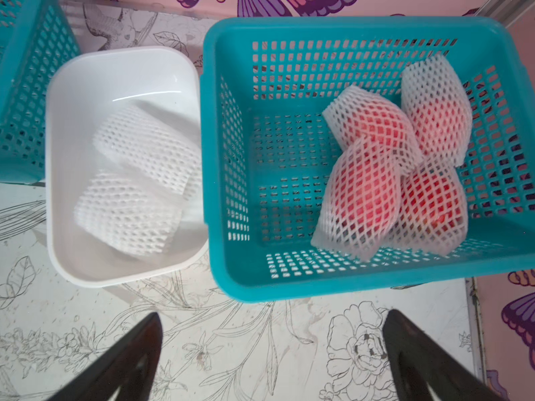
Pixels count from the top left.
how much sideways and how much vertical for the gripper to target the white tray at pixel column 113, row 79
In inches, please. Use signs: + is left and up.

8.2, 3.3

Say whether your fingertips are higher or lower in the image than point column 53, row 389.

higher

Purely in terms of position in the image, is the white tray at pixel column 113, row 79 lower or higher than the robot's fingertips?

higher

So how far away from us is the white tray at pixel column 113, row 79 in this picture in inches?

11.5

